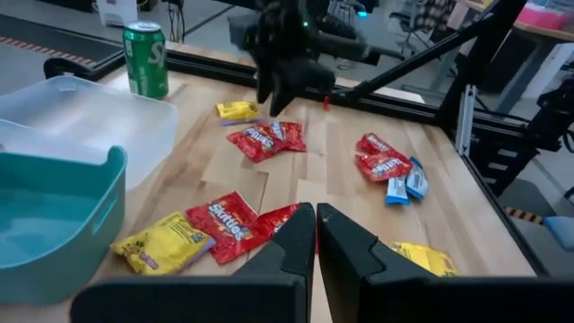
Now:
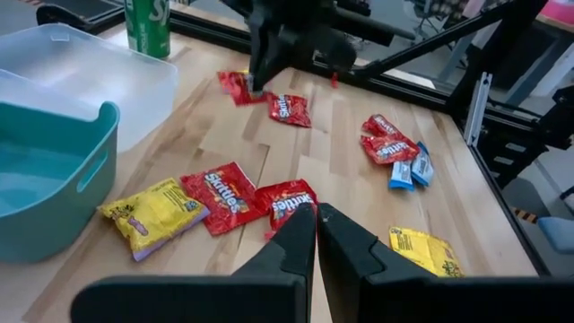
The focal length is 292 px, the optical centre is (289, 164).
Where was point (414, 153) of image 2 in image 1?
[408, 168]
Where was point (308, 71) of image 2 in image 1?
[301, 97]
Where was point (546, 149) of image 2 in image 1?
[538, 152]
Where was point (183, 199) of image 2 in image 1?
[189, 231]
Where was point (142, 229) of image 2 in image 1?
[152, 263]
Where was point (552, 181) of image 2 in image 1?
[554, 181]
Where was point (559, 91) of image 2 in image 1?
[541, 97]
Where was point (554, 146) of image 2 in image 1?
[545, 149]
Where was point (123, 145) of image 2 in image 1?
[130, 185]
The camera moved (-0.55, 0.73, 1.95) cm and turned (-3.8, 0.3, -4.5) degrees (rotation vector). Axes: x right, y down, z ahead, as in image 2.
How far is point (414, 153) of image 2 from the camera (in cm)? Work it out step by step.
Match in image 1: (408, 168)
Lens distortion: small
Corrected for the turn = (408, 168) rotated by (3.8, -0.3, 4.5) degrees = (406, 158)
Parallax in x = 406 - 414 = -8 px, too small to triangulate
Depth ≈ 44.5 cm
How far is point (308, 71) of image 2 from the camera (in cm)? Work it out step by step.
Match in image 1: (301, 97)
Lens distortion: small
Corrected for the turn = (301, 97) rotated by (3.8, -0.3, 4.5) degrees = (306, 77)
Parallax in y = 77 - 71 = 6 px, too small to triangulate
Depth ≈ 62.3 cm
